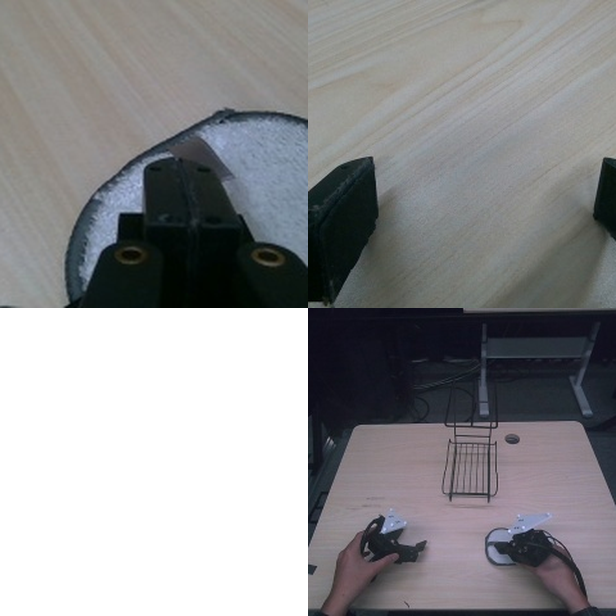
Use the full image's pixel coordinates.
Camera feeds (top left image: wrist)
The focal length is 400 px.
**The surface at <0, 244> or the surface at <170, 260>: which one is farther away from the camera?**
The surface at <0, 244>, I'd say.

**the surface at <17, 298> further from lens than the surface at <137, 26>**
no

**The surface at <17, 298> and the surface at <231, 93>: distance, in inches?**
Just about 4.1 inches.

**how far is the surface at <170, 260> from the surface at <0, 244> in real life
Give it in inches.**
Looks like 3.0 inches.

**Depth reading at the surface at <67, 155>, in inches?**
It's 5.7 inches away.

